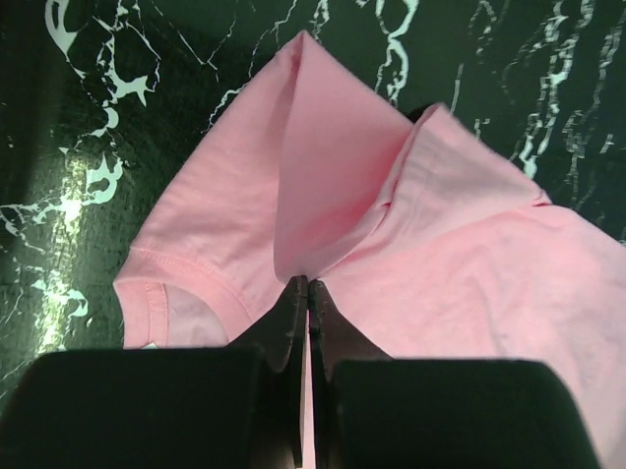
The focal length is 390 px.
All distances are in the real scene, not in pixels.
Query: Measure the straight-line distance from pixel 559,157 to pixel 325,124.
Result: About 20 cm.
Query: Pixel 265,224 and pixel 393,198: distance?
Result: Looks like 8 cm.
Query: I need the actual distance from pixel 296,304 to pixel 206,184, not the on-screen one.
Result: About 13 cm apart.
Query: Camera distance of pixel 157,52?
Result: The depth is 19 cm.
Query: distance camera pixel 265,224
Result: About 23 cm.
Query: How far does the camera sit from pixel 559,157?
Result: Its depth is about 30 cm.
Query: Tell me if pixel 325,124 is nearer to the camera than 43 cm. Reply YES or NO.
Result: YES
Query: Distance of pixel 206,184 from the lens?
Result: 22 cm or so.
